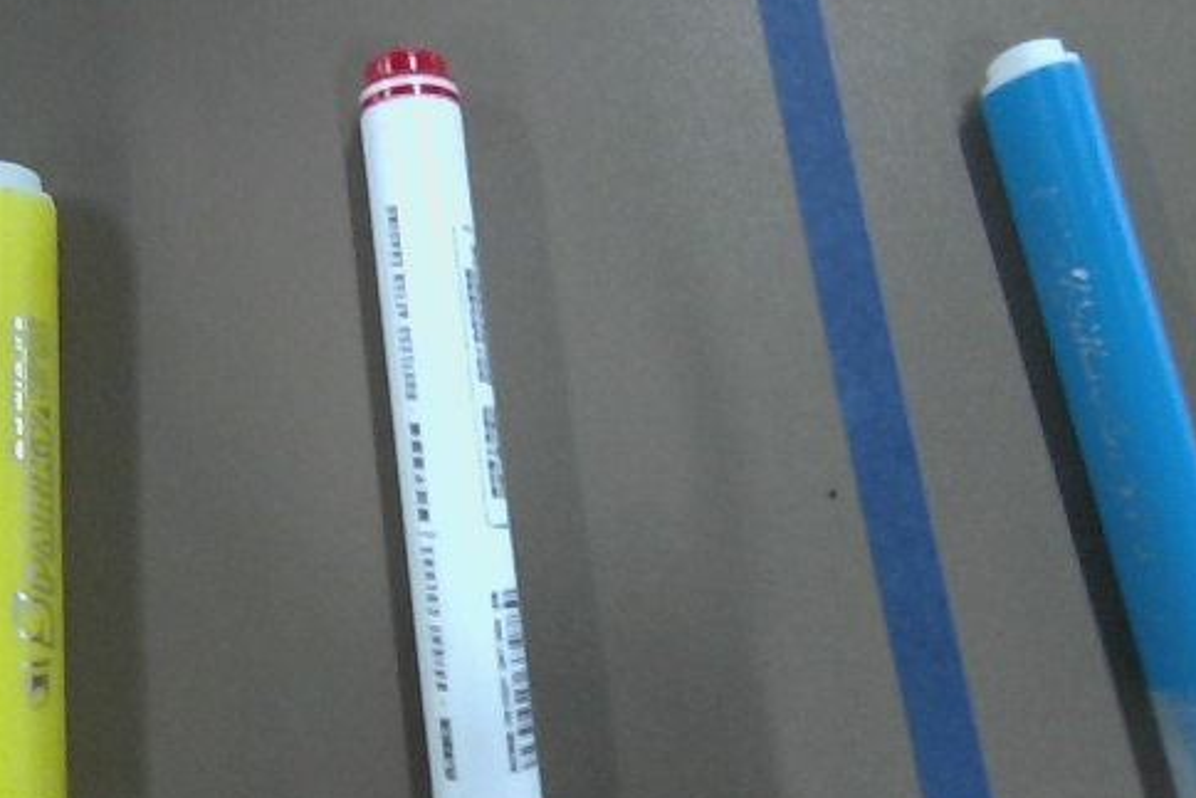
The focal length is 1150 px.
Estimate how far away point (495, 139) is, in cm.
18.6
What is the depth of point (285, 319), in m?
0.181
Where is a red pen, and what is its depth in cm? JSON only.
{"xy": [455, 532], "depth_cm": 16.1}
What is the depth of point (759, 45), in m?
0.189
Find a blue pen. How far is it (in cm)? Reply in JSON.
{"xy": [1147, 480], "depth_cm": 16.2}
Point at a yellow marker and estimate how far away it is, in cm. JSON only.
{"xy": [6, 532], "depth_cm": 16.2}
